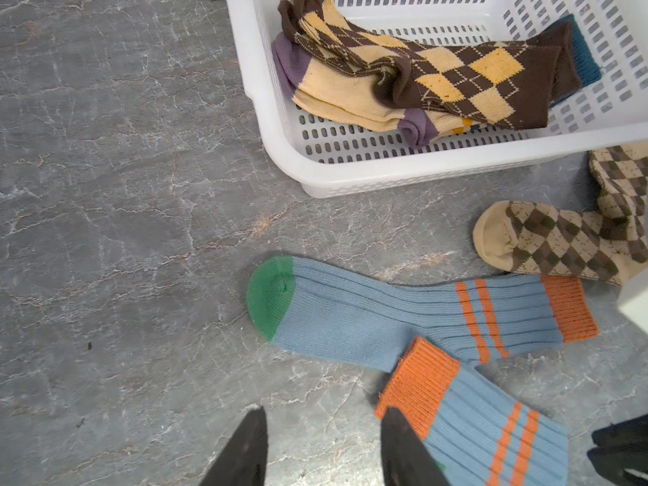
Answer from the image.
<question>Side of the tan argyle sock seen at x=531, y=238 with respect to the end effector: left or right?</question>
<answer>Right, no doubt.</answer>
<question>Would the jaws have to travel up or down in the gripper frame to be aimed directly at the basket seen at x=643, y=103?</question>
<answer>To aim directly at the basket seen at x=643, y=103, the end effector must shift, in its own frame, up.</answer>
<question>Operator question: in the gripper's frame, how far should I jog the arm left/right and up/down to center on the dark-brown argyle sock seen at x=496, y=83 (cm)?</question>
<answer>You'd move 18 centimeters right and 10 centimeters up.</answer>
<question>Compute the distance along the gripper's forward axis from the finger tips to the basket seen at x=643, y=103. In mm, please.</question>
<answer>Approx. 221 millimeters.</answer>
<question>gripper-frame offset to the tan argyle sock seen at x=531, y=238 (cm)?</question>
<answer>Go 21 centimeters right, 3 centimeters down and 21 centimeters forward.</answer>
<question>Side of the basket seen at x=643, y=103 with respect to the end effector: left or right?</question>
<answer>Right, judging by the image.</answer>
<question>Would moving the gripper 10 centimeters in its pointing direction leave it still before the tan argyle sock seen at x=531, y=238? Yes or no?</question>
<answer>yes</answer>
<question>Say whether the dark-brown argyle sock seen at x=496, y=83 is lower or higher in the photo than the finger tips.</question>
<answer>In the photo, the dark-brown argyle sock seen at x=496, y=83 appears higher than the finger tips.</answer>
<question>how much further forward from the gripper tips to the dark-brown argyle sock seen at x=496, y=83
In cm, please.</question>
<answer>28 centimeters in the pointing direction.</answer>
